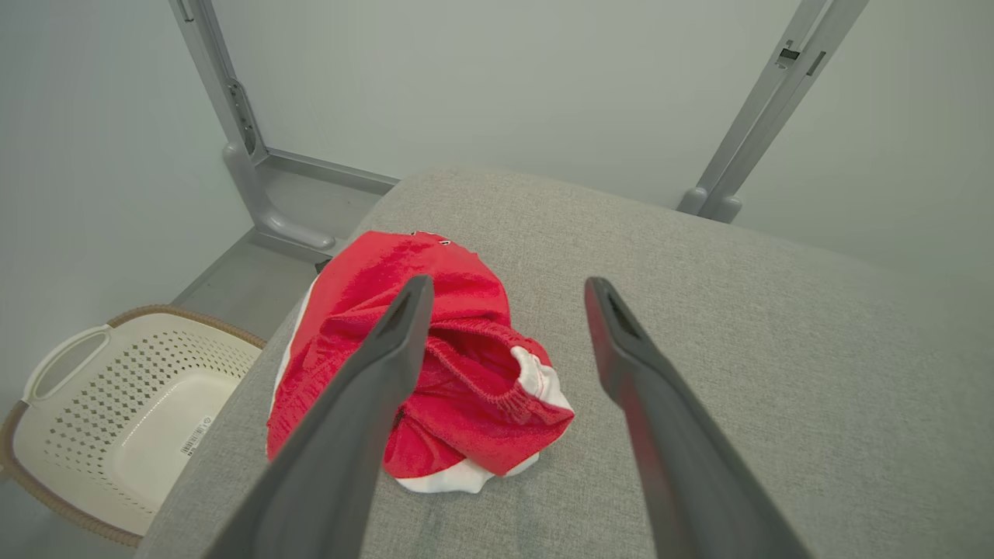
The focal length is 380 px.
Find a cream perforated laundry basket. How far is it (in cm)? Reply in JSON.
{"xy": [116, 404], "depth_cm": 53.1}
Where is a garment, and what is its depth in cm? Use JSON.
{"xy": [457, 366], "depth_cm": 19.3}
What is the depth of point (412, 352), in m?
0.085
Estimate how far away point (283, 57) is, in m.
0.754
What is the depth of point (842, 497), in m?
0.241
